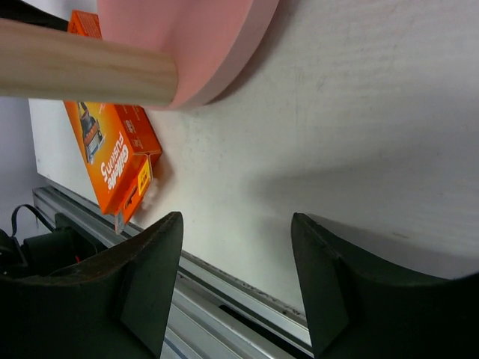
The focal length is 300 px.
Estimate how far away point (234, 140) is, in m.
0.174
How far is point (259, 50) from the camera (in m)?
0.152
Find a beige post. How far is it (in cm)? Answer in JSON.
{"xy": [46, 63], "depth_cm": 11.7}
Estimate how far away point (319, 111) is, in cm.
13.2
